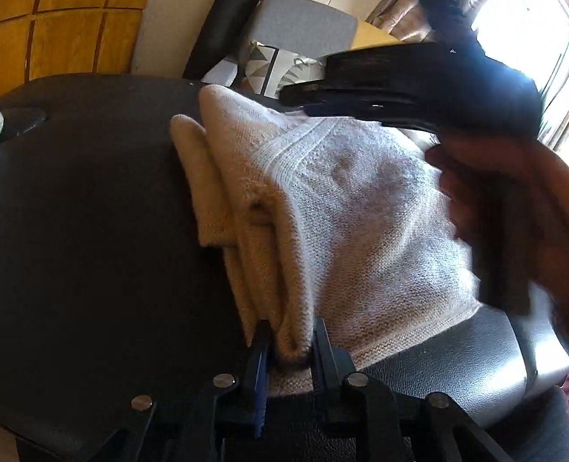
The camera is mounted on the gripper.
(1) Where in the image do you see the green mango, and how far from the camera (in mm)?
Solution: Green mango not visible.
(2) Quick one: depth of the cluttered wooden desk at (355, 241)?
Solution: No cluttered wooden desk in view.
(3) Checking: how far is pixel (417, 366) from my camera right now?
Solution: About 141 millimeters.
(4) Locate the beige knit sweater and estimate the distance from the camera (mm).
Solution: (356, 212), 178 millimeters
